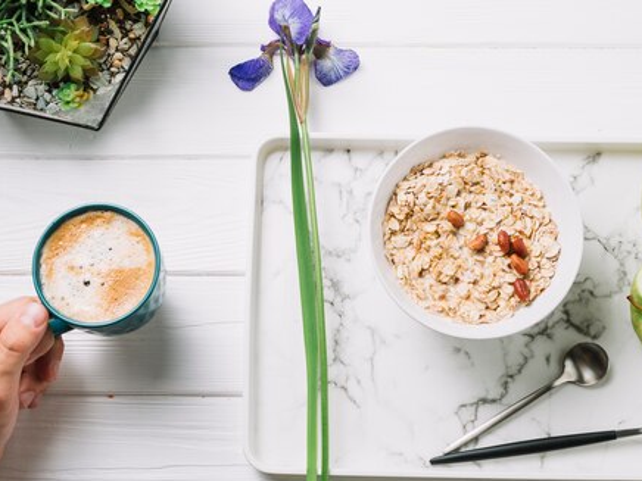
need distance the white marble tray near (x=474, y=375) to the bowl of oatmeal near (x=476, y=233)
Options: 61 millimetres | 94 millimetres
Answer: 94 millimetres
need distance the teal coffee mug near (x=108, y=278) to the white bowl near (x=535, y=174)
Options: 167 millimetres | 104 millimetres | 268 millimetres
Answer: 268 millimetres
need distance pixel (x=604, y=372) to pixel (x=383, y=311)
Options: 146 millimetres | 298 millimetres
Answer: 146 millimetres
